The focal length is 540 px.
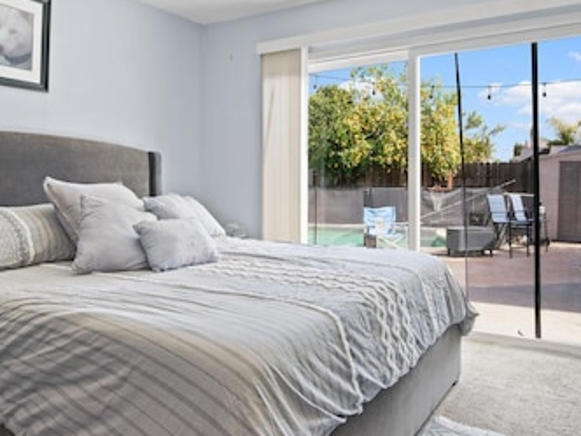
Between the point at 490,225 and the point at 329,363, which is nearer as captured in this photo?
the point at 329,363

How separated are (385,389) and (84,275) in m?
1.32

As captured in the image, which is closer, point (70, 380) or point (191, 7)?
point (70, 380)

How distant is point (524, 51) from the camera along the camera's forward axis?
3.47 meters

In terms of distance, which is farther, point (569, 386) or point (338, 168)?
point (338, 168)

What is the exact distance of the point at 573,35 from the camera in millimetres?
3290

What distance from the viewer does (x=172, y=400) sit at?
1253mm

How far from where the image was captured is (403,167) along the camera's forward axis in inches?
157

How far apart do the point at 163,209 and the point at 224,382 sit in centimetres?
192

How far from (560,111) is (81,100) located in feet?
10.2

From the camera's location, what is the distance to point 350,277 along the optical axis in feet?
7.02

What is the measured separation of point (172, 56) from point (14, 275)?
2.54 m

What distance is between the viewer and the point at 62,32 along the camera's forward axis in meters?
3.41

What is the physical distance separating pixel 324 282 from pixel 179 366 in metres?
0.88

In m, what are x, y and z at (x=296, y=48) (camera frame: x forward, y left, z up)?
(4.09, -0.04, 1.30)

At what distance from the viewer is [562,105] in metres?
3.42

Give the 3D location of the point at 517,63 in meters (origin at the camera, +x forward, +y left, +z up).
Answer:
(3.51, -1.47, 1.01)

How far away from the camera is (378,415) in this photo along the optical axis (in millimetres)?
1865

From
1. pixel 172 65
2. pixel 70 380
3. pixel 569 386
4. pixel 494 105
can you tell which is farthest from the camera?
pixel 172 65

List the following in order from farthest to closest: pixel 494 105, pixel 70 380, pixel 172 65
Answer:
pixel 172 65 > pixel 494 105 > pixel 70 380

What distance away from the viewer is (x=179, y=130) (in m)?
4.39

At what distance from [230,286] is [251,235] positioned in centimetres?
246

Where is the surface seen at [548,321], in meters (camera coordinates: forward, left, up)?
(3.62, -1.70, -0.67)
